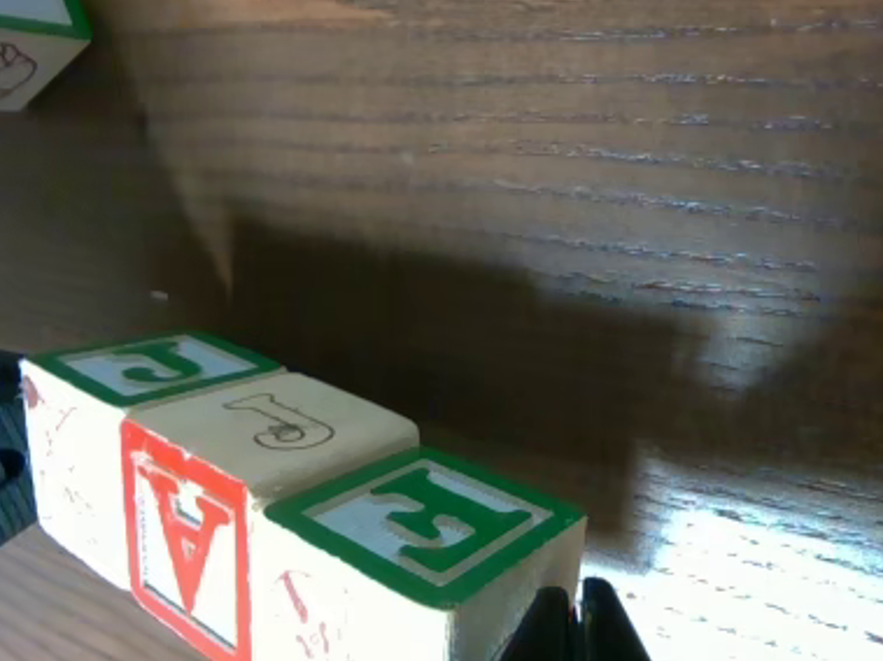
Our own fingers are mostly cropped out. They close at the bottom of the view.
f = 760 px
How far must the end effector travel sideways and vertically to aim directly at the green-bordered block @ [96, 385]?
1. left by 0.068 m, up by 0.022 m
2. right by 0.068 m, up by 0.022 m
3. right by 0.068 m, down by 0.022 m
4. left by 0.068 m, down by 0.022 m
1. left by 0.068 m, up by 0.022 m

How far forward of the tool tip is the green-bordered block @ [96, 385], along the tool axis?
0.029 m

